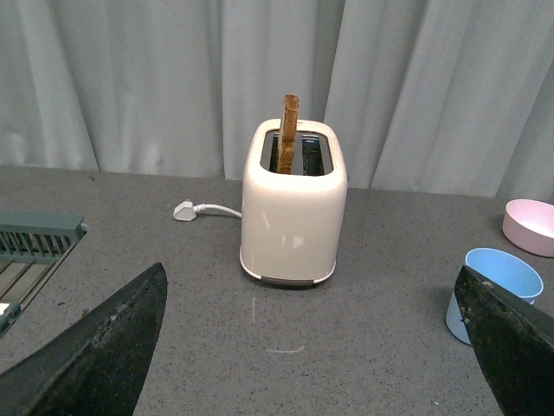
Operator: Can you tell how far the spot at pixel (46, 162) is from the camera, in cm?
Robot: About 73.4 centimeters.
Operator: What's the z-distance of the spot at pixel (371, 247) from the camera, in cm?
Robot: About 56.0 centimeters.
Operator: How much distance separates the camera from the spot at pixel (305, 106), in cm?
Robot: About 63.2 centimeters.
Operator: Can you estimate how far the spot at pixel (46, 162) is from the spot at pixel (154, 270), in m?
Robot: About 0.799 meters.
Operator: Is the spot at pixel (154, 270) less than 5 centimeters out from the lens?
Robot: No.
